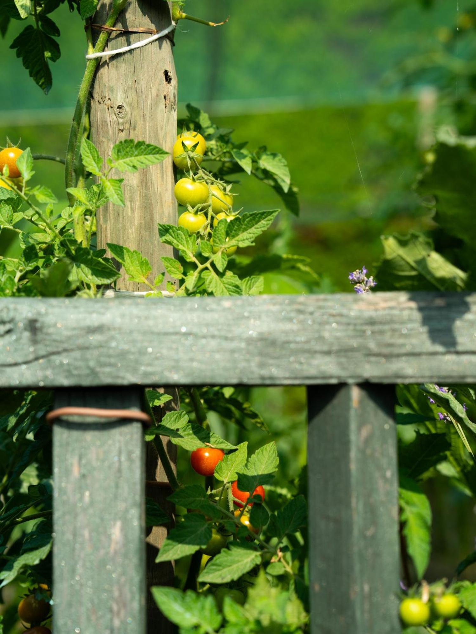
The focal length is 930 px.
Tell me how much more distant the cluster of tomatoes near x=200, y=189 is than the serrated green leaf near x=415, y=523. Report lengths in centimetres. Number only.
20.7
Tell me how much more distant the white twine tie near x=133, y=45 is than the surface at x=366, y=539. Report lengths in centimetres. Number only.
20.6
Between the cluster of tomatoes near x=200, y=189 and the white twine tie near x=133, y=45, how far is it in centimetres? Number only.
16.0
Say how far the surface at x=368, y=408 is from the serrated green leaf near x=415, y=523. Report lengths in centimetres. Number only.
10.0
How far does the camera sit from the surface at x=368, y=408 in centimetres? Number only.
74.3
